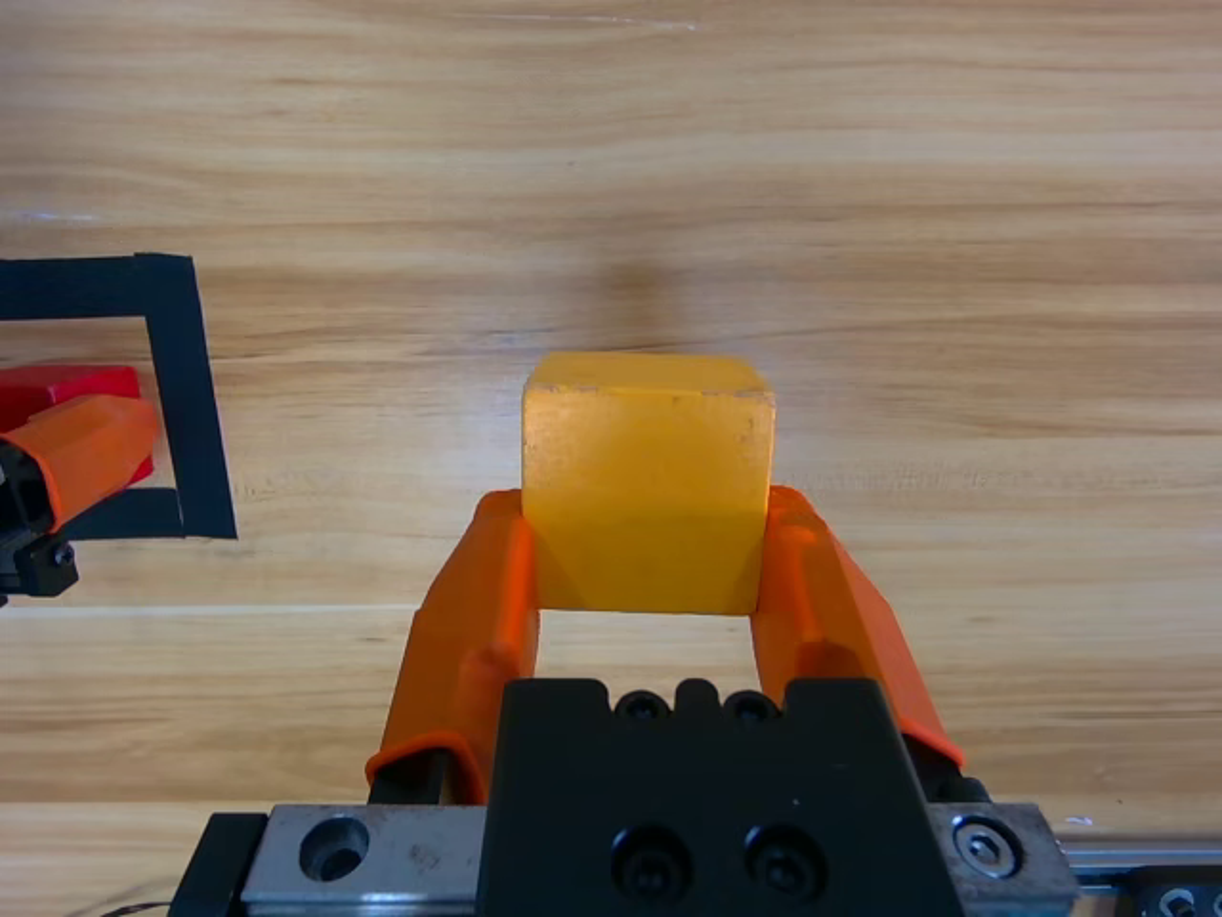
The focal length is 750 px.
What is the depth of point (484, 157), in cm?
24.0
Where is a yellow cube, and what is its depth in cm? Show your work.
Position in the image: (646, 447)
Opposite edges: (523, 479), (767, 487)
Apparent size = sqrt((767 - 523)**2 + (487 - 479)**2) = 244 px
Real size ~ 4.1 cm
Distance = focal length * real size / apparent size = 750 * 4.1 / 244 = 12.6 cm
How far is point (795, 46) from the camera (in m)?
0.23
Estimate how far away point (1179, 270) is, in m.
0.25
